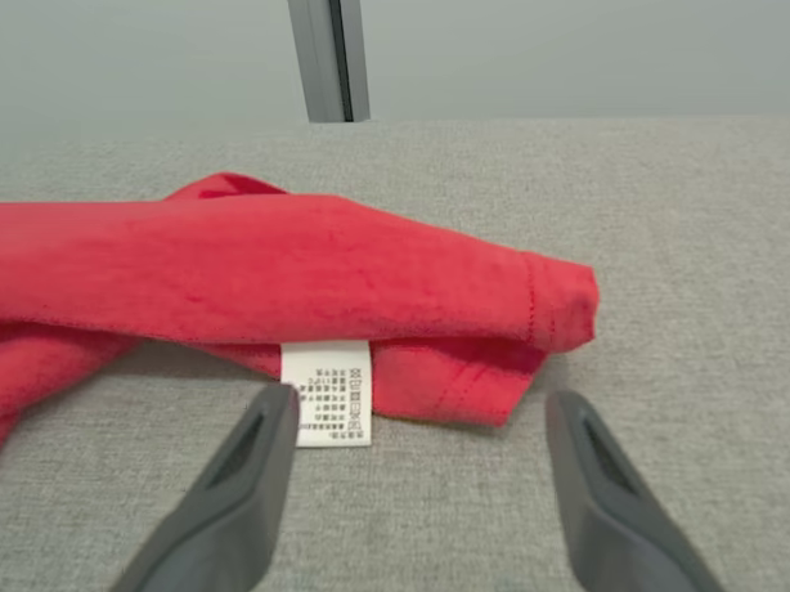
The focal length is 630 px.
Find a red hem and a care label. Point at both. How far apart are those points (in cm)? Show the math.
Red hem: pixel (458, 397), depth ≈ 16.5 cm
Care label: pixel (328, 393), depth ≈ 17.3 cm
Offset in the image plane ≈ 3.5 cm
Depth offset = 17.3 − 16.5 = 0.8 cm
Straight-line distance = √(offset in the image plane² + depth offset²) = √(3.5² + 0.8²) = 3.6 cm
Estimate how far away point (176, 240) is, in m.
0.178
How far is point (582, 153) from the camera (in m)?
0.307
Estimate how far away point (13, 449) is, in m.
0.171
